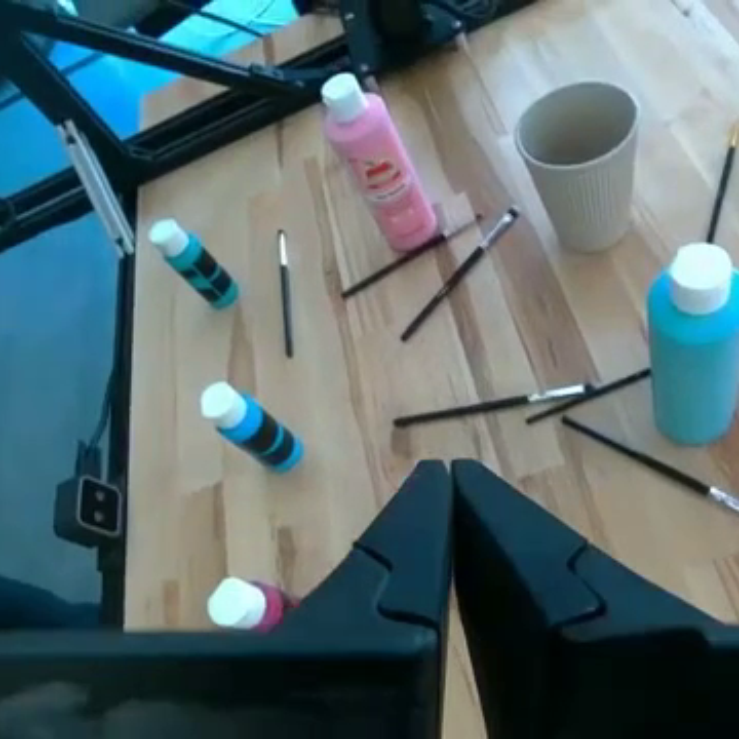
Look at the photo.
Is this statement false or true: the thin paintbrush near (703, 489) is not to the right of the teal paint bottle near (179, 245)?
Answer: false
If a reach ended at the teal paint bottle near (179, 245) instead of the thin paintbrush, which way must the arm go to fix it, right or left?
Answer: right
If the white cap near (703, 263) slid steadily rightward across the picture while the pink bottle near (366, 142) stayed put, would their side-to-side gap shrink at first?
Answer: no
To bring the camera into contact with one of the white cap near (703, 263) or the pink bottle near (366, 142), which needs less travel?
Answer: the white cap
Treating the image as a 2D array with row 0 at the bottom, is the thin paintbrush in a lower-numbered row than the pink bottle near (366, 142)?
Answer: yes
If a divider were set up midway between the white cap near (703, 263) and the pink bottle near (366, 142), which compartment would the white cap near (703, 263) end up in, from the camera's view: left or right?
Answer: right
